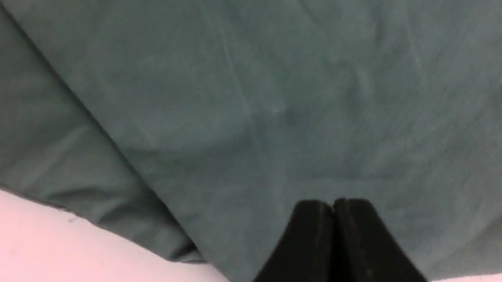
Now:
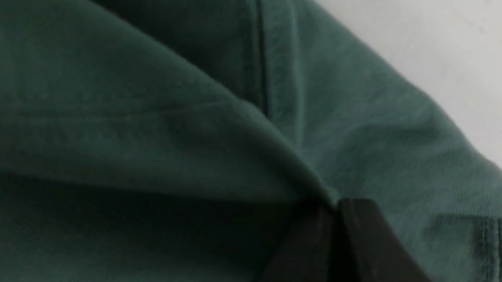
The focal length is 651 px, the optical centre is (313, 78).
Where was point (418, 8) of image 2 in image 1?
out of view
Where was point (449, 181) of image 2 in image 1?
out of view
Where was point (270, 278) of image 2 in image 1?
on the gripper
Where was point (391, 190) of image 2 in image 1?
out of view
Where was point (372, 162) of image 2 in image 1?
out of view
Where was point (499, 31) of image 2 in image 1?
out of view
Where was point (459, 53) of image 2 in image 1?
out of view
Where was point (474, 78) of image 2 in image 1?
out of view
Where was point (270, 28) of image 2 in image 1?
out of view
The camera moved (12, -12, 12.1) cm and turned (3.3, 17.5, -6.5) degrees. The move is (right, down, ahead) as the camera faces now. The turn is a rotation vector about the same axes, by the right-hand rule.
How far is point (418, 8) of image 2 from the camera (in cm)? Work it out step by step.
Match in image 1: out of view, so can't triangulate
Depth by eye: about 18.8 cm
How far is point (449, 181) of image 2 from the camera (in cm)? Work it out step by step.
Match in image 1: out of view, so can't triangulate
Depth by eye: about 17.5 cm
